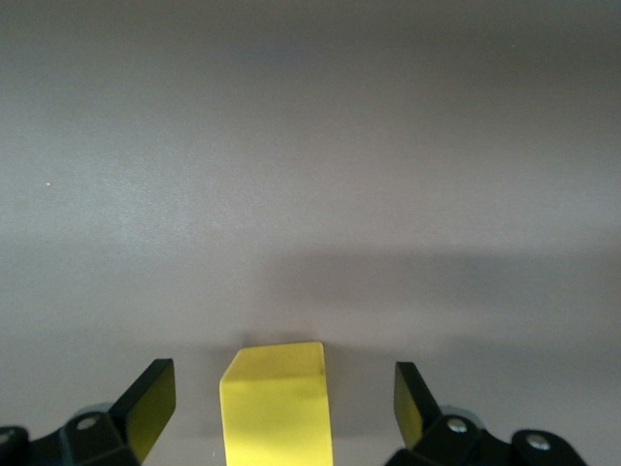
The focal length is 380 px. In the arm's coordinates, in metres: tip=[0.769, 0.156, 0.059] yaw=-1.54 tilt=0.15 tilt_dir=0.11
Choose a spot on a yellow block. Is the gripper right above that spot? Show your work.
Yellow block: at (277, 403)
Going straight down, the gripper lands at: (290, 358)
Gap right in the picture ≈ -0.005 m
Gap up in the picture ≈ -0.016 m
Picture right, in the arm's axes = (cos(yaw), sin(yaw)) = (cos(-1.54), sin(-1.54)) = (0.031, -1.000)
Picture up, in the arm's axes = (-sin(yaw), cos(yaw)) = (1.000, 0.031)
Move = gap right × picture right + gap up × picture up = -0.005 × (0.031, -1.000) + (-0.016) × (1.000, 0.031) = (-0.016, 0.005) m
Goal = tip + move = (0.769, 0.156) + (-0.016, 0.005) = (0.753, 0.161) m
Distance to move = √((-0.016)² + 0.005²) = 0.017 m
Lined up (within 0.02 m)? 0.017 < 0.02, so yes
